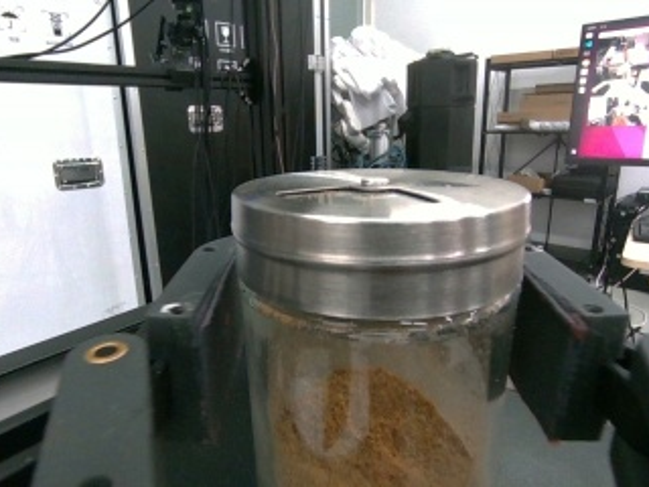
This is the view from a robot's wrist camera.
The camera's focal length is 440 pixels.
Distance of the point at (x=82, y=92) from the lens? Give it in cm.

151.7cm

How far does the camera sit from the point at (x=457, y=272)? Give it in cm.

6.2cm

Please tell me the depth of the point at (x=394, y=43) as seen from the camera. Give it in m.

2.587m

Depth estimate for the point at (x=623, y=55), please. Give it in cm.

110.0cm

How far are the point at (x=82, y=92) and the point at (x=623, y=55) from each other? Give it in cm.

164.7cm

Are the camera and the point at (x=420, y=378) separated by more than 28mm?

yes

